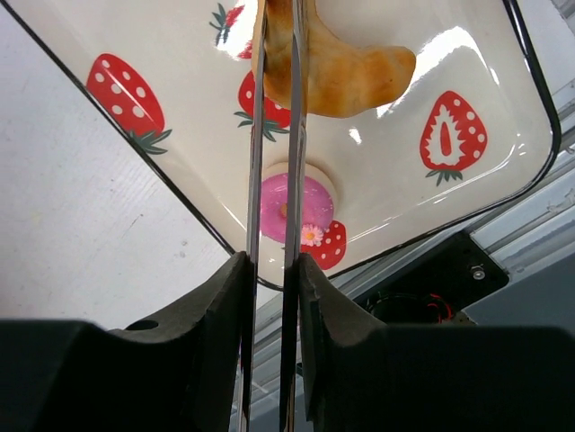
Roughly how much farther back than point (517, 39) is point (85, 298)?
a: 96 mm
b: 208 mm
b
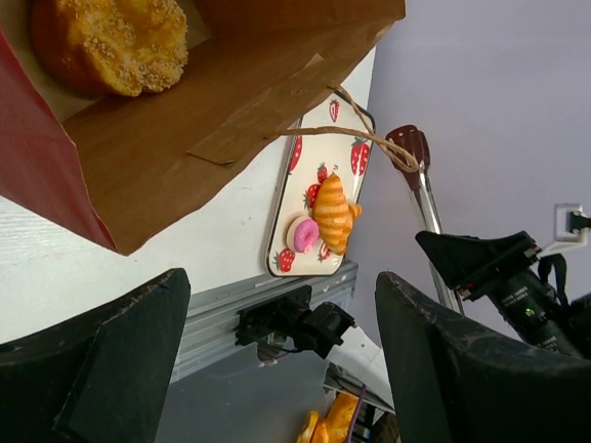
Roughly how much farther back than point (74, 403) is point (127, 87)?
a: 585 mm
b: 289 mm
b
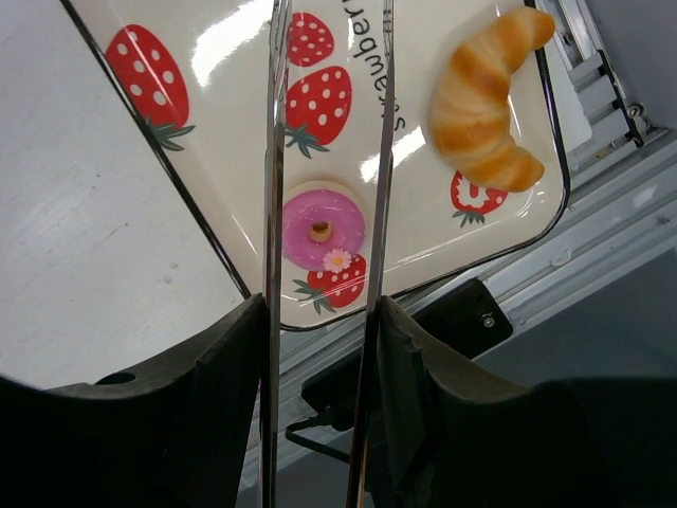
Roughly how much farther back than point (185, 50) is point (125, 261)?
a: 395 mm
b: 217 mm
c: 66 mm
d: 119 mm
c
